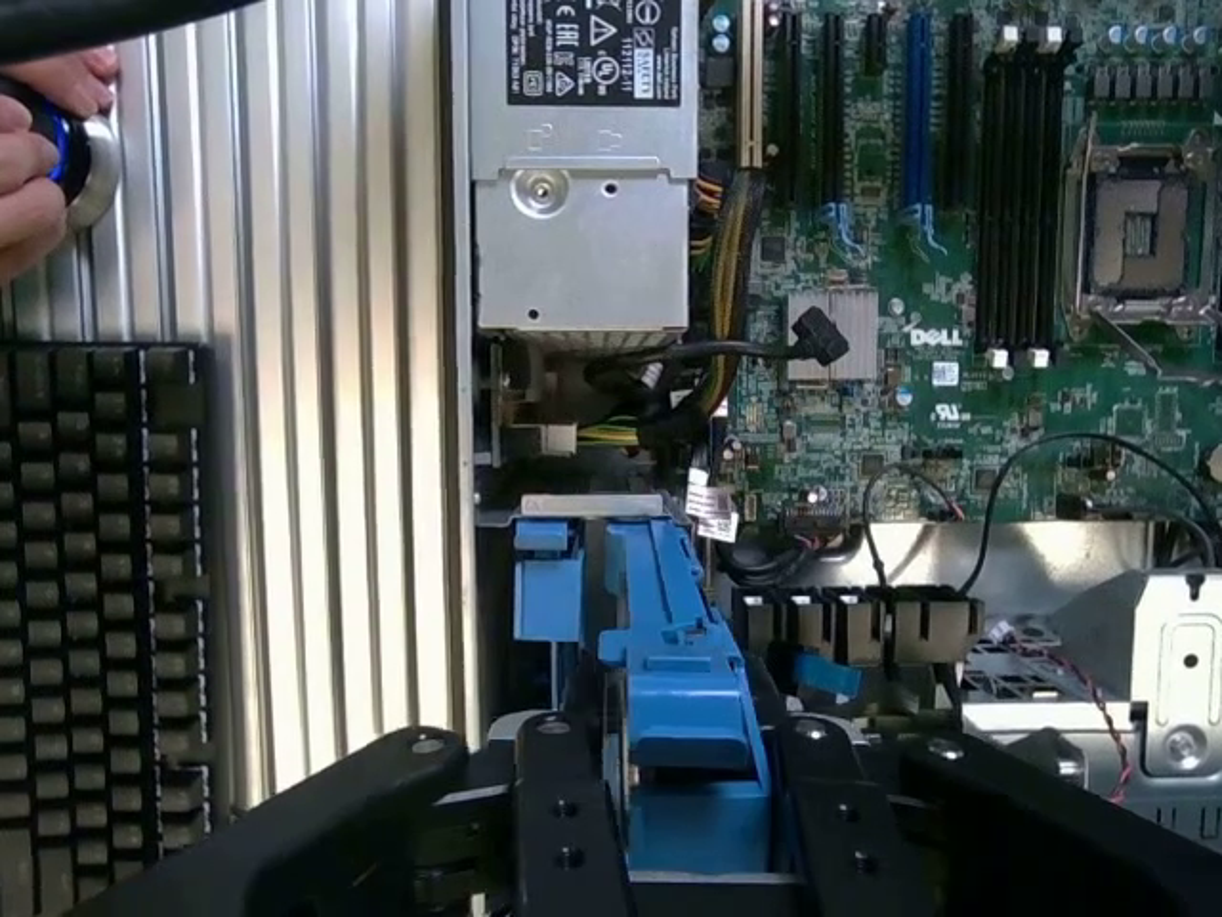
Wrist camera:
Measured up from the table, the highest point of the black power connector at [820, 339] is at 0.09 metres.
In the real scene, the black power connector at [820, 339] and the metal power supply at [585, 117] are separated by 0.14 metres, point to point.
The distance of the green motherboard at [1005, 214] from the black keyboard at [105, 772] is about 0.53 metres.
